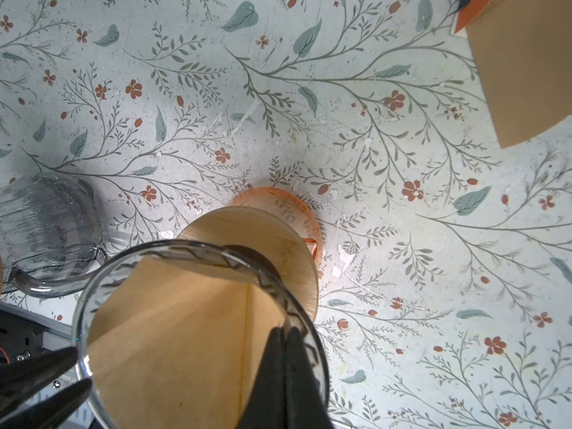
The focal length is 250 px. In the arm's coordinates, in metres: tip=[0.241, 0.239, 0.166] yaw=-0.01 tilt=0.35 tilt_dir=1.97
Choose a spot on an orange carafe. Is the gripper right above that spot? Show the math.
Orange carafe: pixel (281, 201)
Where the gripper would land: (297, 273)
Gap right in the picture ~ -0.022 m
Gap up in the picture ~ 0.027 m
Picture right, in the arm's axes = (cos(yaw), sin(yaw)) = (cos(-0.01), sin(-0.01)) = (1.000, -0.010)
Picture up, in the arm's axes = (-sin(yaw), cos(yaw)) = (0.010, 1.000)
Move = gap right * picture right + gap up * picture up = -0.022 * (1.000, -0.010) + 0.027 * (0.010, 1.000) = (-0.022, 0.027) m
New position = tip + move = (0.241, 0.239) + (-0.022, 0.027) = (0.219, 0.266) m
Length of the move = sqrt((-0.022)**2 + 0.027**2) = 0.035 m
Lined up (within 0.02 m)? 0.035 >= 0.02, so no
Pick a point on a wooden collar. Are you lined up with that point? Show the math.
Wooden collar: pixel (270, 230)
Where the gripper would land: (297, 273)
Gap right in the picture ~ -0.016 m
Gap up in the picture ~ 0.024 m
Picture right, in the arm's axes = (cos(yaw), sin(yaw)) = (cos(-0.01), sin(-0.01)) = (1.000, -0.010)
Picture up, in the arm's axes = (-sin(yaw), cos(yaw)) = (0.010, 1.000)
Move = gap right * picture right + gap up * picture up = -0.016 * (1.000, -0.010) + 0.024 * (0.010, 1.000) = (-0.016, 0.024) m
New position = tip + move = (0.241, 0.239) + (-0.016, 0.024) = (0.225, 0.263) m
Length of the move = sqrt((-0.016)**2 + 0.024**2) = 0.029 m
Lined up (within 0.02 m)? 0.029 >= 0.02, so no
